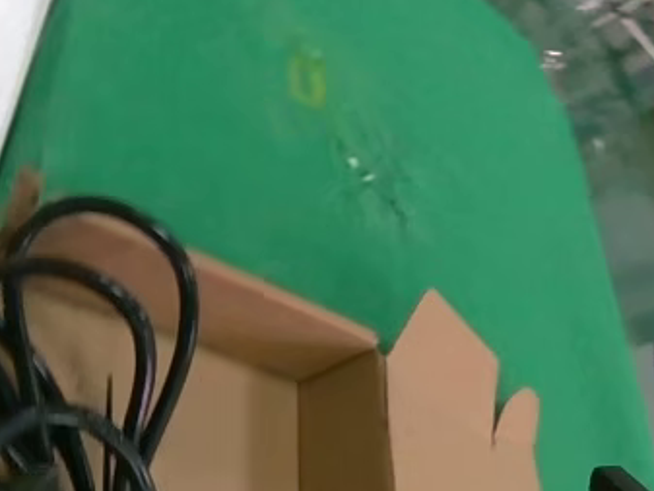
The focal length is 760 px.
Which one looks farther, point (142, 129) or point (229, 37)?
point (229, 37)

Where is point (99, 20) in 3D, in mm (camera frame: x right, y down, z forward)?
(-117, -116, 374)

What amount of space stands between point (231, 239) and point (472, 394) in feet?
0.573

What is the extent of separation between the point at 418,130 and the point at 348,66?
0.264 feet

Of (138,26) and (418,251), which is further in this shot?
(418,251)

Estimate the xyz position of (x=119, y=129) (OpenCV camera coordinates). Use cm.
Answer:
(-10.1, -5.6, 36.0)

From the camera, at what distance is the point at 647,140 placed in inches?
169.53

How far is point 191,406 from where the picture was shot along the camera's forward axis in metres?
0.333

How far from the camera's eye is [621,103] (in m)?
4.289

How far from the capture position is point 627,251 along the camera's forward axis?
11.222 ft

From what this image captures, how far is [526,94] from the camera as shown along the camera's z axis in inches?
31.78

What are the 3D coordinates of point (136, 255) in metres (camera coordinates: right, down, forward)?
(-0.071, 0.003, 0.279)

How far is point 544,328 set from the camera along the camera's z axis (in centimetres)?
62.1

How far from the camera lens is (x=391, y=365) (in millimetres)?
367

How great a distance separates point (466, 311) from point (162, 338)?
270 mm

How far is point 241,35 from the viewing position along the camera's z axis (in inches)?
18.38

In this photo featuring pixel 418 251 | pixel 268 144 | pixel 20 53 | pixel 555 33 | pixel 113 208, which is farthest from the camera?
pixel 555 33

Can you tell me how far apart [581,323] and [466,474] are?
275 millimetres

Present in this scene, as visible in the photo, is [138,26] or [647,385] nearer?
[138,26]

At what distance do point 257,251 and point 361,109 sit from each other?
182mm

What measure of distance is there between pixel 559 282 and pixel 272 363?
1.251 feet

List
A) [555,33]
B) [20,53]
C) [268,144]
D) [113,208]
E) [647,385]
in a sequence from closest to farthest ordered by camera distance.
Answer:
[113,208], [20,53], [268,144], [647,385], [555,33]

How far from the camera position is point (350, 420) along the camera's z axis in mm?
363
